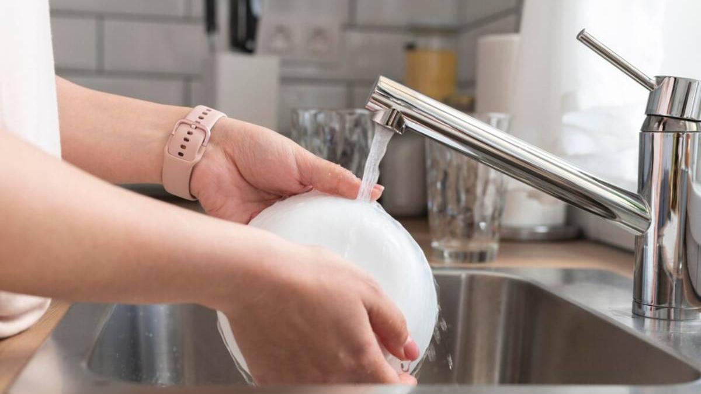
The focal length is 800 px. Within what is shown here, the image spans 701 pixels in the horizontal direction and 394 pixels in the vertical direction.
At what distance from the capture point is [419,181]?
141 cm

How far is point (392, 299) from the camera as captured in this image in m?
0.54

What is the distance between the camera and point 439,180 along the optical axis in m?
1.01

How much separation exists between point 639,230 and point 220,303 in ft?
1.33

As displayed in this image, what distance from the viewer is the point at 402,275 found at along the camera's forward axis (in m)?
0.55

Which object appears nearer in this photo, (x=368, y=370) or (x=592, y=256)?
(x=368, y=370)

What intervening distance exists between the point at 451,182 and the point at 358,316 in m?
0.57

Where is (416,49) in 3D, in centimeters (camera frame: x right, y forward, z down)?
(14, 175, -32)

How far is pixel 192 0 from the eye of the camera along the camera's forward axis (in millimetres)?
1787

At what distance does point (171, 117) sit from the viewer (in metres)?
0.76

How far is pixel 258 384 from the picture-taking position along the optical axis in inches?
20.1

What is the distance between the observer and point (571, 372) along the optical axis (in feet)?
2.43

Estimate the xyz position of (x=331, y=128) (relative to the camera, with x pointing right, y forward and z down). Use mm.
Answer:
(-26, 1099, -94)

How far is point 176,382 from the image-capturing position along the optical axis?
0.77 meters

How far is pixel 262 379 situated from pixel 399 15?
1466mm

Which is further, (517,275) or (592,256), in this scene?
(592,256)

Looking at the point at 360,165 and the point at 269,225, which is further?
the point at 360,165

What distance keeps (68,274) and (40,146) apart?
0.23 meters

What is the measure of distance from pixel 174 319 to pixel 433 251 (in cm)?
36

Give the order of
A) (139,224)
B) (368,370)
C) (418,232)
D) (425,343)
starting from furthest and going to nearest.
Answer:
(418,232)
(425,343)
(368,370)
(139,224)

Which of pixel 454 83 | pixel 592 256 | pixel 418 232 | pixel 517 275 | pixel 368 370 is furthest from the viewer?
pixel 454 83

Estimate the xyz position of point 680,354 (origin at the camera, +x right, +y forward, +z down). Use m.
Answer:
(0.24, 0.59, 0.12)

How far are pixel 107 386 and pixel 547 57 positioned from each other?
66cm
